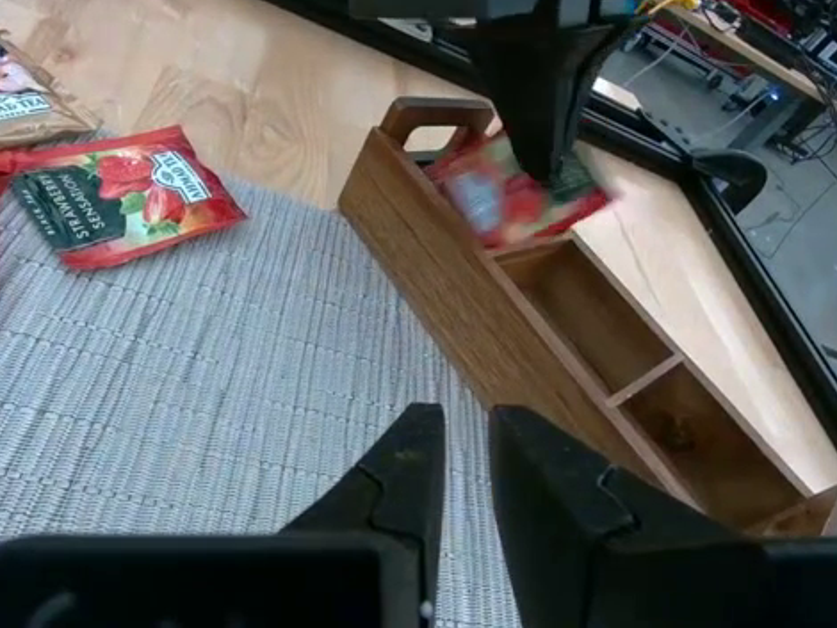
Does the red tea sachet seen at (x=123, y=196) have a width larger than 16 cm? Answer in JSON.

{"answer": false}

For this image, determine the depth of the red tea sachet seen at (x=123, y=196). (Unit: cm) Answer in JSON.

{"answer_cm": 22.6}

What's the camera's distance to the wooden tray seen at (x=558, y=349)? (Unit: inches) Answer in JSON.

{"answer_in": 8.7}

